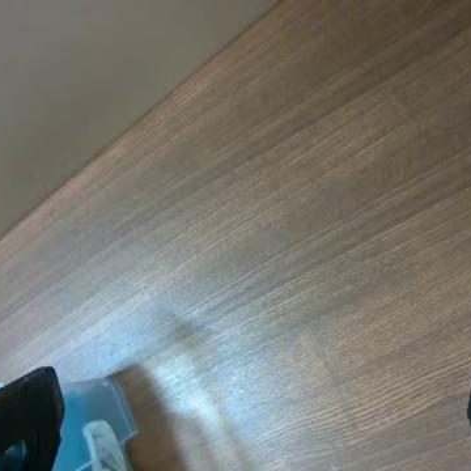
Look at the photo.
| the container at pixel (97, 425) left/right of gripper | left |
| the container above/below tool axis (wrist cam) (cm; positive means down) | +25 |
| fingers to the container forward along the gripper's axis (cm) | 20 |
